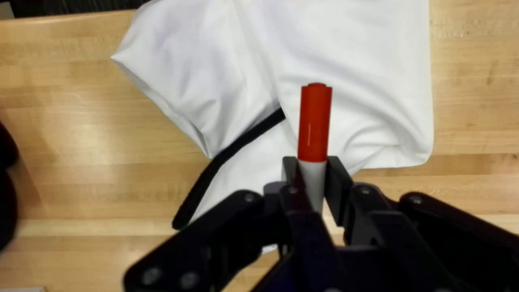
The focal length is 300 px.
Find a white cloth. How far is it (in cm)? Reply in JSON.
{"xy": [220, 58], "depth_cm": 32.8}
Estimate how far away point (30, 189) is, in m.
0.413
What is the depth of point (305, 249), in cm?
8.5
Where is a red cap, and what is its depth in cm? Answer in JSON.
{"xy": [316, 92], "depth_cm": 15.1}
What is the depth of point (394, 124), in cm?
31.6
